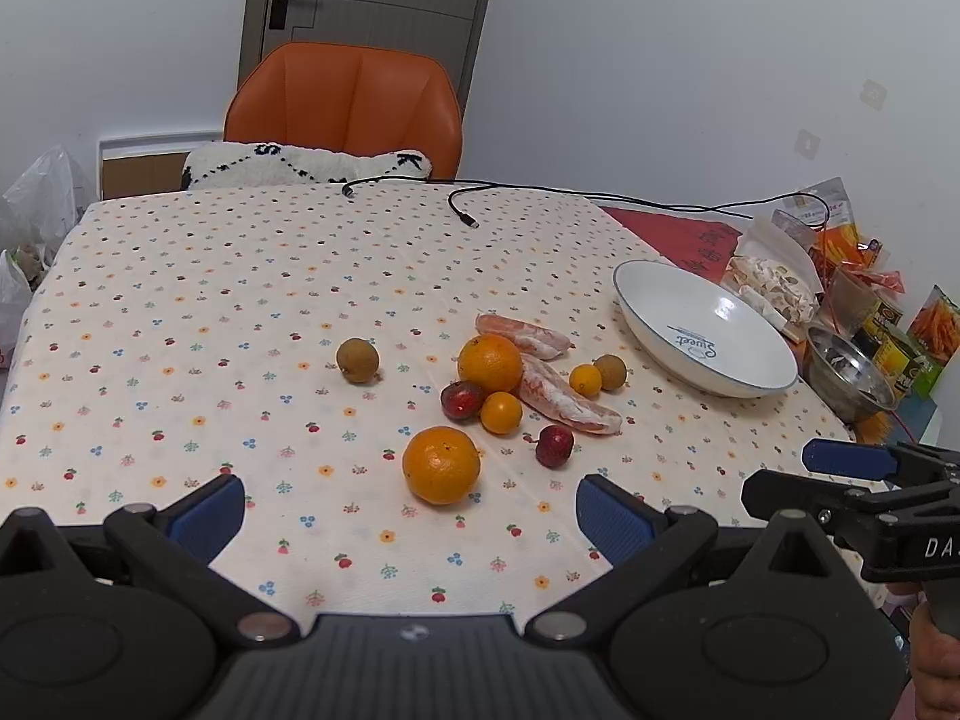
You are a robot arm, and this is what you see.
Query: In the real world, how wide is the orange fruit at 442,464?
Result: 3.8 centimetres
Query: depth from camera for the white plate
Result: 46.7 centimetres
